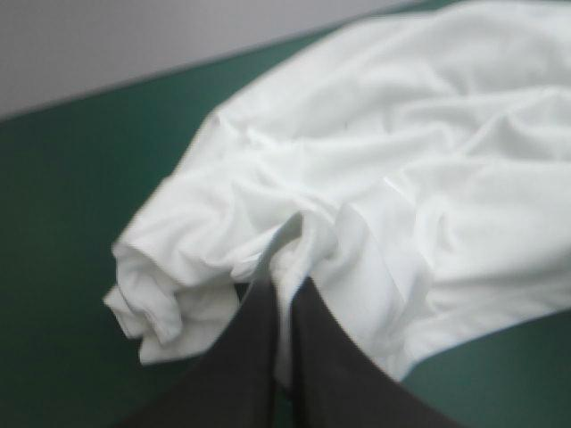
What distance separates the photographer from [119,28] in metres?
0.392

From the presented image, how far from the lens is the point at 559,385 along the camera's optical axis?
0.267 metres

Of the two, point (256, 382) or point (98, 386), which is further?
point (98, 386)

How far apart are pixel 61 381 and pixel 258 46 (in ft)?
0.961

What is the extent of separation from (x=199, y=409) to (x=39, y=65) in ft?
1.325

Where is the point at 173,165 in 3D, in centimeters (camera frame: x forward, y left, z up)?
(34.3, 8.4, 2.1)

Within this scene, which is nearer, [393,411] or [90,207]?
[393,411]

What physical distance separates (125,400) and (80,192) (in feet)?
0.511

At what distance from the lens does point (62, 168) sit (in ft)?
1.151

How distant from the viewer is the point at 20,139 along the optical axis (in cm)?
36.4

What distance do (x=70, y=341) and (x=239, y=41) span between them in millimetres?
266

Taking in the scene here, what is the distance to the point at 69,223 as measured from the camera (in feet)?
1.096

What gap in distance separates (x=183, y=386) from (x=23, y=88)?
39.1 cm

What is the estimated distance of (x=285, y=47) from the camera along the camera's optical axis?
374mm

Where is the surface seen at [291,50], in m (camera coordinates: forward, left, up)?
(0.375, -0.008, 0.121)

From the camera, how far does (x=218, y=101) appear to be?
35.9 cm

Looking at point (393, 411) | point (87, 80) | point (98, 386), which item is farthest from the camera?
point (87, 80)

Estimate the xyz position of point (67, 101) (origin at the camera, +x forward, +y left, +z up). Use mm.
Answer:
(376, 181, 77)

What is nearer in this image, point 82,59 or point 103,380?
point 103,380

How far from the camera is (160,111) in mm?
363

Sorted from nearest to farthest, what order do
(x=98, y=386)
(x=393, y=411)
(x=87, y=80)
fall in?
1. (x=393, y=411)
2. (x=98, y=386)
3. (x=87, y=80)

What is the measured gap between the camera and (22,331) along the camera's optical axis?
1.003 ft

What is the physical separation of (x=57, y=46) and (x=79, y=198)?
14.7 centimetres
